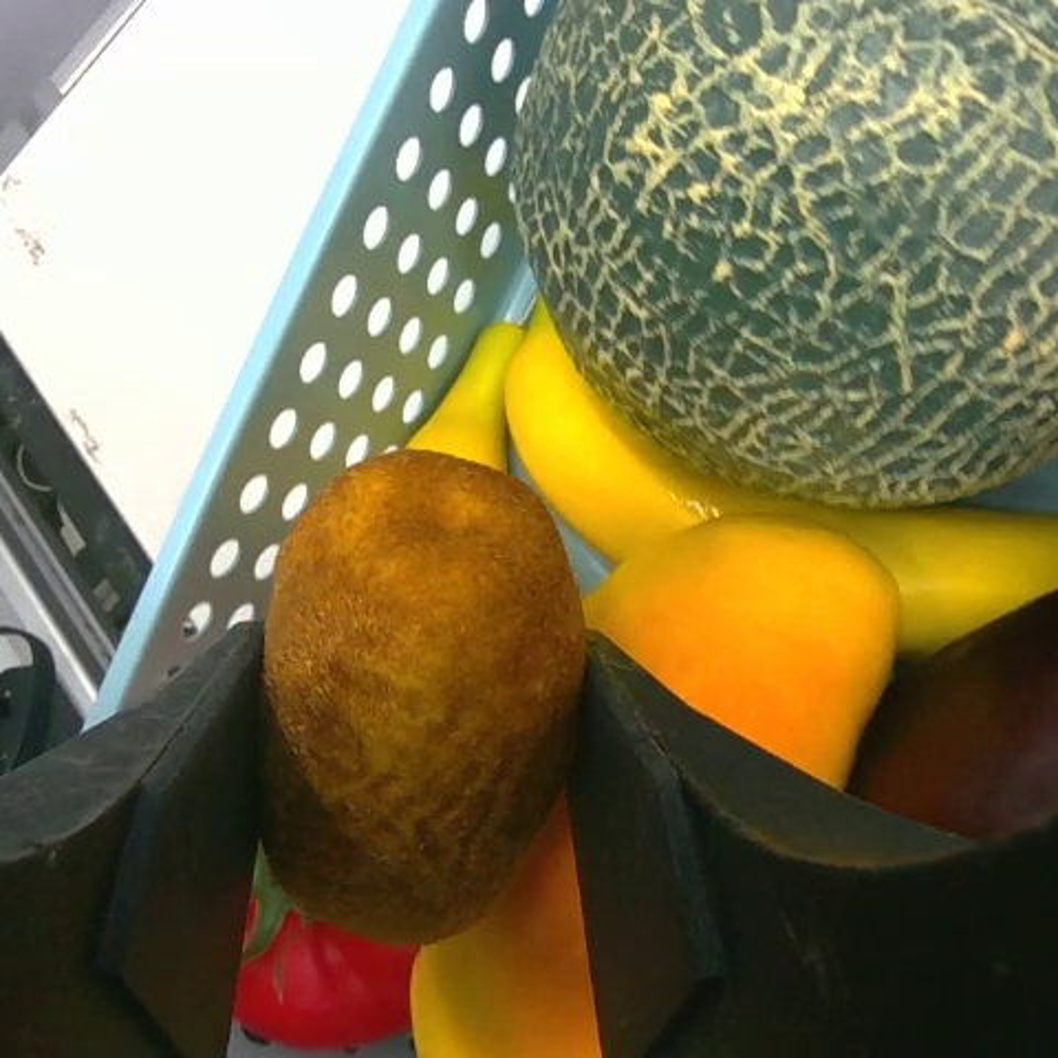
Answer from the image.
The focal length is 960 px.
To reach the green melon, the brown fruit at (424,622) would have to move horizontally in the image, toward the right.
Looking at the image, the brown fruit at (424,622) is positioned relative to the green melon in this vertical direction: down.
